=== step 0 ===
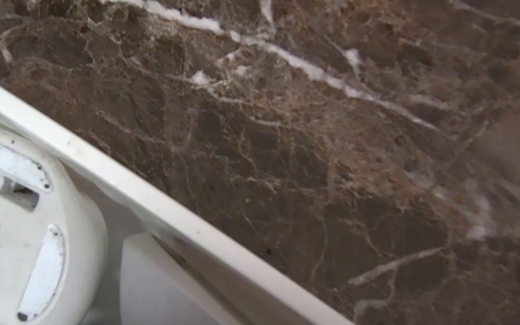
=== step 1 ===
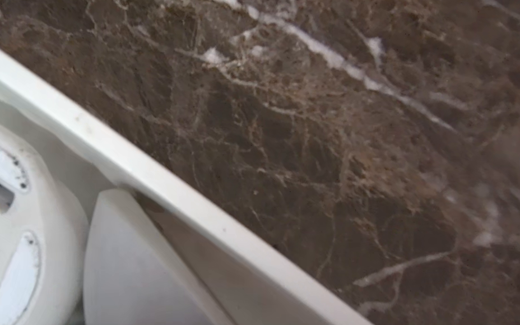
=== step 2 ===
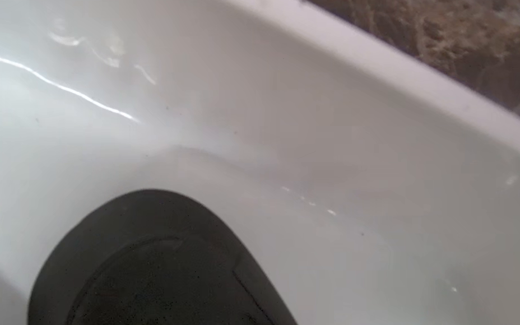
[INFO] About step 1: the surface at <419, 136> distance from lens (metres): 0.186
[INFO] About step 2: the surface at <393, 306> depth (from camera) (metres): 0.149
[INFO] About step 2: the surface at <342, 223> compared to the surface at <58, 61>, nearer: surface at <58, 61>
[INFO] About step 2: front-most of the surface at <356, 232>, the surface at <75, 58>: surface at <75, 58>
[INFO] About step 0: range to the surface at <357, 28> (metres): 0.197
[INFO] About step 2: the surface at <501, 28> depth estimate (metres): 0.171
